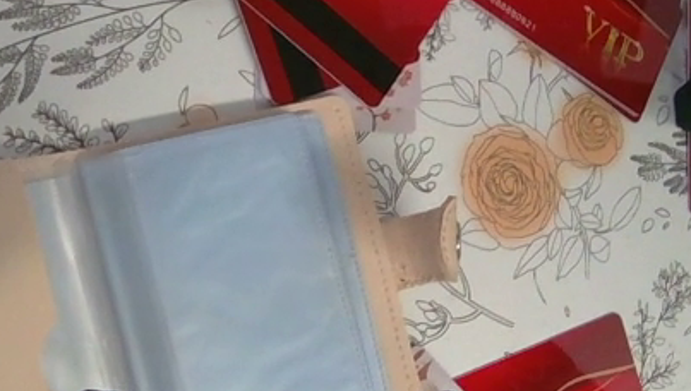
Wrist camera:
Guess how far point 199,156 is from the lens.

roughly 0.197 m

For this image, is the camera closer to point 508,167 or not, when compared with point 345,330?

no

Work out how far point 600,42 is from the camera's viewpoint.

roughly 0.277 m

